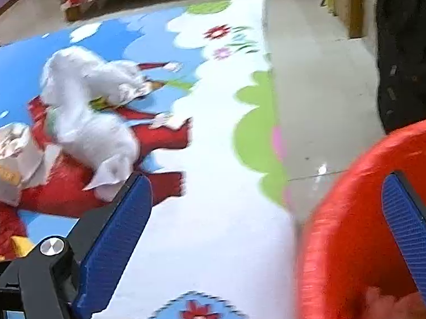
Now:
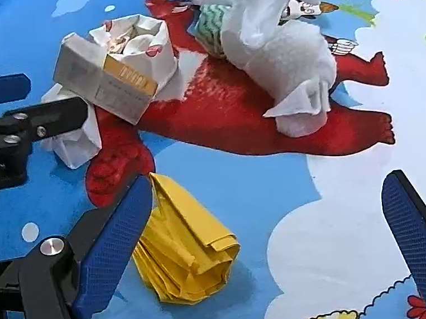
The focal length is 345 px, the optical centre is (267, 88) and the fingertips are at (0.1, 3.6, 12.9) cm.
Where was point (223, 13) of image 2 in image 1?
[56, 115]
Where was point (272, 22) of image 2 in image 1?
[84, 118]
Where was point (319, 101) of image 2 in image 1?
[121, 173]
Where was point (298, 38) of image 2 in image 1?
[97, 128]
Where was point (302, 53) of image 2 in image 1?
[100, 140]
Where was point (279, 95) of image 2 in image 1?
[94, 172]
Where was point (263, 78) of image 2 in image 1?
[84, 161]
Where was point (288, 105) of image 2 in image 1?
[97, 180]
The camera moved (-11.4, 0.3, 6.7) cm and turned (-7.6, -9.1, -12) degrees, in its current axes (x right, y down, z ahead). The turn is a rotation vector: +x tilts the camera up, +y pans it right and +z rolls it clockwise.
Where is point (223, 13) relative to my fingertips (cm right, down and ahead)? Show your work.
Same point in image 1: (56, 115)
Lens distortion: too large to triangulate
Estimated depth ≈ 23.9 cm
Right of the camera = (x - centre x) * depth / focal length = (223 - 267) * 23.9 / 345 = -3.0 cm
Down from the camera = (y - centre y) * depth / focal length = (13 - 88) * 23.9 / 345 = -5.2 cm
Offset = (right, down, depth) - fingertips = (-3.0, -5.2, 23.9) - (0.1, 3.6, 12.9) = (-3.1, -8.8, 11.0) cm
Between the fingers? no
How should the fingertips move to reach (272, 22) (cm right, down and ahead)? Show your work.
Same point in image 1: (84, 118)
Lens distortion: too large to triangulate
Estimated depth ≈ 20.3 cm
Right of the camera = (x - centre x) * depth / focal length = (272 - 267) * 20.3 / 345 = 0.3 cm
Down from the camera = (y - centre y) * depth / focal length = (22 - 88) * 20.3 / 345 = -3.9 cm
Offset = (right, down, depth) - fingertips = (0.3, -3.9, 20.3) - (0.1, 3.6, 12.9) = (0.2, -7.5, 7.4) cm
Between the fingers? no
